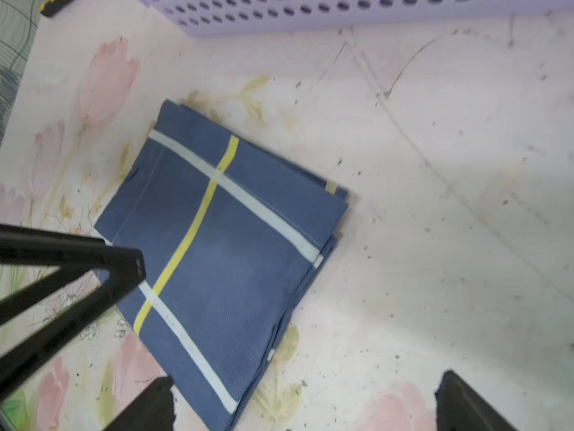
The distance from the fingertips to the blue cloth at (242,276) is 14 centimeters.
